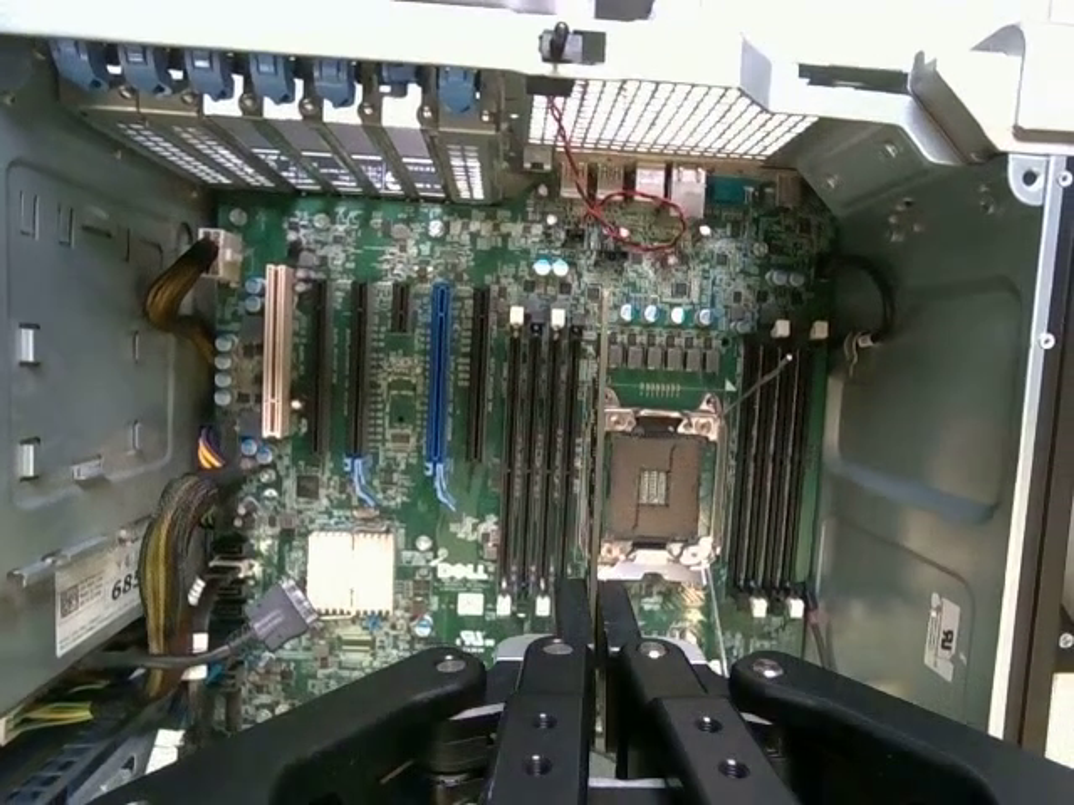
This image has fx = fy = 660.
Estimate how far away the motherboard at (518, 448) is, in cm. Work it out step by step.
Real span ≈ 30.8 cm
Edges: (238, 458), (818, 438)
Apparent span = √((818 - 238)² + (458 - 438)²) = 580 px
Distance from the camera = focal length × real span / apparent span = 660 × 30.8 / 580 = 35.0 cm
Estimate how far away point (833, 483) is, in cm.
35.5
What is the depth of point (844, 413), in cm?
34.7
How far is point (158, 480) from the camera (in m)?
0.306
